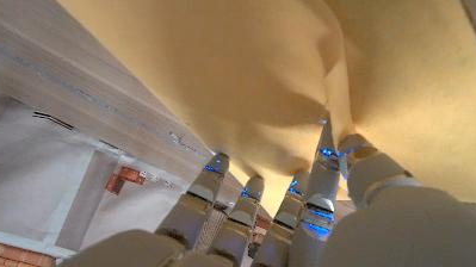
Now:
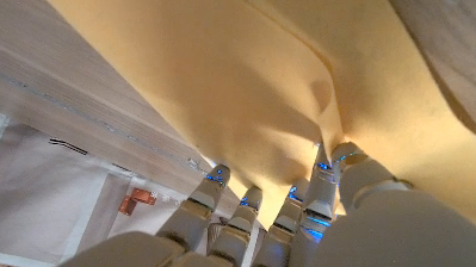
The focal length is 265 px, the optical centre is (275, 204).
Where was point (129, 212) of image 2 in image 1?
[116, 191]
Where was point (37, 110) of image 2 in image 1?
[16, 78]
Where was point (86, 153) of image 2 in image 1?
[72, 128]
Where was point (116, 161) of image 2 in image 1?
[103, 138]
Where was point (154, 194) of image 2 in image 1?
[143, 174]
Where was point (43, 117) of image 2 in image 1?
[23, 86]
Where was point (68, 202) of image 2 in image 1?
[54, 178]
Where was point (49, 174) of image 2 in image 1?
[33, 148]
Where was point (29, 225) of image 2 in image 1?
[13, 201]
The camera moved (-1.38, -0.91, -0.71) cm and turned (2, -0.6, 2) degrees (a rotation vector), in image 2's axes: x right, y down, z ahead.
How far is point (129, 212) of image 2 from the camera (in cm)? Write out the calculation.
Match in image 1: (116, 191)
Lens distortion: small
Corrected for the turn = (116, 191) rotated by (-2, 0.6, -2) degrees = (120, 206)
Disparity in x = 120 - 129 = -9 px, too small to triangulate
Depth ~ 50.3 cm
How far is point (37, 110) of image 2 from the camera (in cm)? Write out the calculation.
Match in image 1: (16, 78)
Lens distortion: small, but non-square pixels can throw off triangulation
Depth ~ 34.1 cm
